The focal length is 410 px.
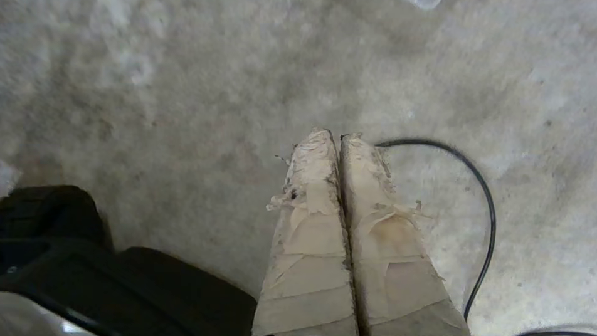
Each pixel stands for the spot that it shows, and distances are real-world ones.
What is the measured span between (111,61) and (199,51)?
0.341 ft

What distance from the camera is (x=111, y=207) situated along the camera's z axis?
1.707 ft

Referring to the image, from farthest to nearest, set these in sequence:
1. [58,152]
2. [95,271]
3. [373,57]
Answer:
[58,152] > [373,57] > [95,271]

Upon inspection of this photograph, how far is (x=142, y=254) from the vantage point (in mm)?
512

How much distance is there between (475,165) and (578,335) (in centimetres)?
29.9

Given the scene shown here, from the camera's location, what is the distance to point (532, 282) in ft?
1.713

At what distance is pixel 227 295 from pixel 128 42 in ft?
1.030

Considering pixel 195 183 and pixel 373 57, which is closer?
pixel 373 57

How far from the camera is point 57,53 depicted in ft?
1.524

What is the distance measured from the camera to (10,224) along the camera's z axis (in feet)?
1.341

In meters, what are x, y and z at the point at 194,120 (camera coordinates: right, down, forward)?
(-0.123, -0.057, 0.479)

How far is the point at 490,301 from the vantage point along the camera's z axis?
53.3 cm

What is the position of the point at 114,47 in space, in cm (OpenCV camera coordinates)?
(-21.0, -13.7, 45.8)

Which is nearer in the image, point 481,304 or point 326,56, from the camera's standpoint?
point 326,56

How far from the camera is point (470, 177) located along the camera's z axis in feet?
1.575

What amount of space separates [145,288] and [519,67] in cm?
44.2

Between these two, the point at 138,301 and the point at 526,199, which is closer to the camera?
the point at 138,301

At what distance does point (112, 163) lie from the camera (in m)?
0.502

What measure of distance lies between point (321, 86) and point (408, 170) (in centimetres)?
14.4

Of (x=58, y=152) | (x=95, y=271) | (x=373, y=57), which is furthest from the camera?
(x=58, y=152)

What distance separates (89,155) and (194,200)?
141 millimetres

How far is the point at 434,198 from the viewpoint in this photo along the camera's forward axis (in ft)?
1.608

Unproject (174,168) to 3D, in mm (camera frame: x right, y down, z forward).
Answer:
(-154, 1, 499)
